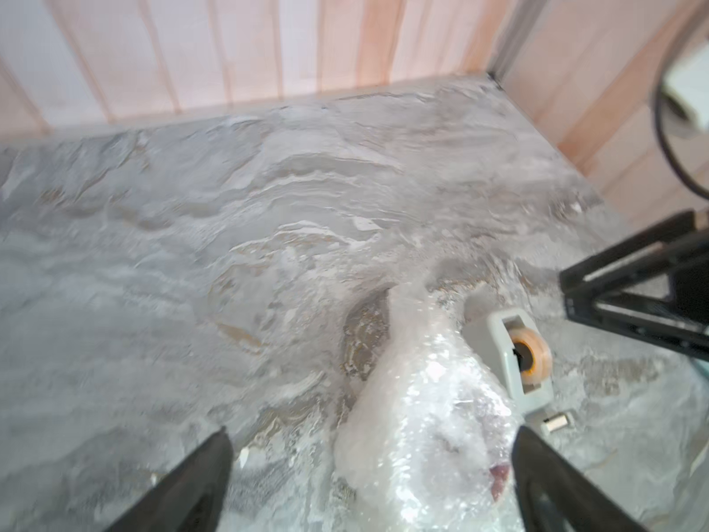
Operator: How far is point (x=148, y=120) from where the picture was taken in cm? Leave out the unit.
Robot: 38.3
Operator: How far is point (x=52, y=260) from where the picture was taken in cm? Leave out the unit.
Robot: 28.6
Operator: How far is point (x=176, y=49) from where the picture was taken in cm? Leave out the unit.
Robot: 36.4
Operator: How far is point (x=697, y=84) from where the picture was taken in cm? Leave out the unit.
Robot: 12.9
